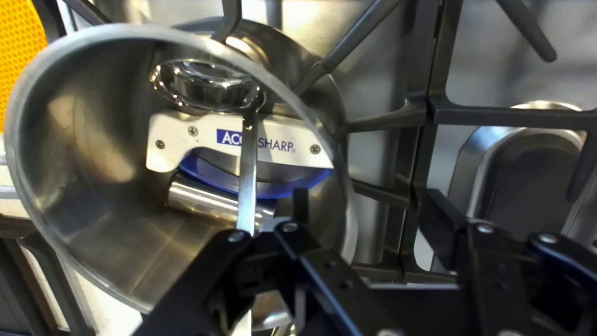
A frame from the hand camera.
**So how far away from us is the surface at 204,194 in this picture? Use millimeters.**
246 mm

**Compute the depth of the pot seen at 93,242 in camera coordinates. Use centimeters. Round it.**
21 cm

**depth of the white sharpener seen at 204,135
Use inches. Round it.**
9 in

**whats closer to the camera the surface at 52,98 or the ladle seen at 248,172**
The surface at 52,98

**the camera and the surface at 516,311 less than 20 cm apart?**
Yes

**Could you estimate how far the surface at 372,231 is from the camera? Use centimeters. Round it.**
36 cm

